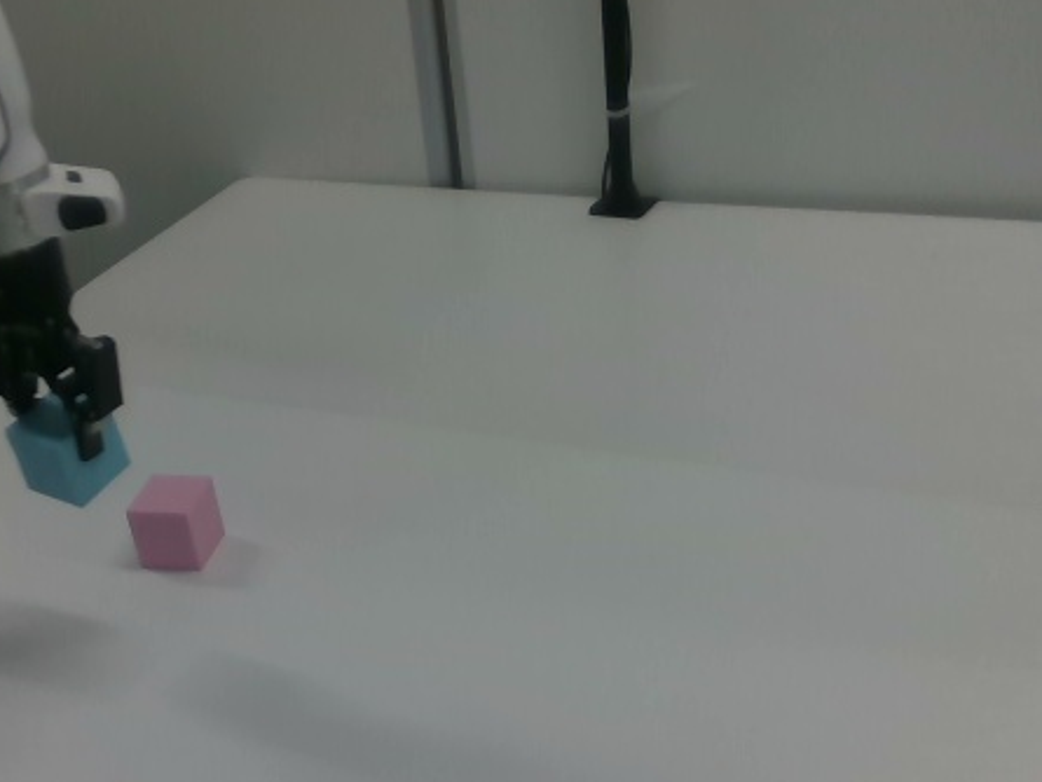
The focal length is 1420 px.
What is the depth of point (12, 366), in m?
1.07
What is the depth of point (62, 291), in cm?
102.9
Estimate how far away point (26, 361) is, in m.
1.06
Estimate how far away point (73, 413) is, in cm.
106.3
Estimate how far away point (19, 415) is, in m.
1.10
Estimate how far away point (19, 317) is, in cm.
101.3
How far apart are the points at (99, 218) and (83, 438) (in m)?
0.17
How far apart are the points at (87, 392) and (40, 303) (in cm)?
7.2
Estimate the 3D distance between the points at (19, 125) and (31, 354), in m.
0.17
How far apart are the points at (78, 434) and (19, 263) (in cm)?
14.2
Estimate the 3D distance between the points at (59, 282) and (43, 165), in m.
0.09
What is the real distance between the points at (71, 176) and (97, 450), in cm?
20.7
